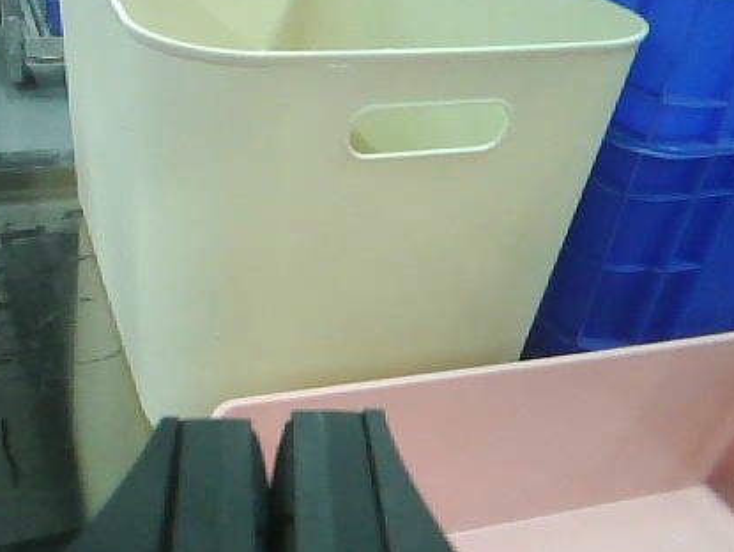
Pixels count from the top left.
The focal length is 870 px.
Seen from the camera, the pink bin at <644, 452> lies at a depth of 45.8 centimetres.
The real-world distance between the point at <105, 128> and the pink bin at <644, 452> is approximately 31.9 centimetres.
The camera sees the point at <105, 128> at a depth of 44.5 centimetres.
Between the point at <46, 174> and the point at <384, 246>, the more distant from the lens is the point at <46, 174>.
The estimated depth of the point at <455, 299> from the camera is 44.7 centimetres.
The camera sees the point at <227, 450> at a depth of 9.8 centimetres.
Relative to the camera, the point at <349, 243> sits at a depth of 39.6 centimetres.
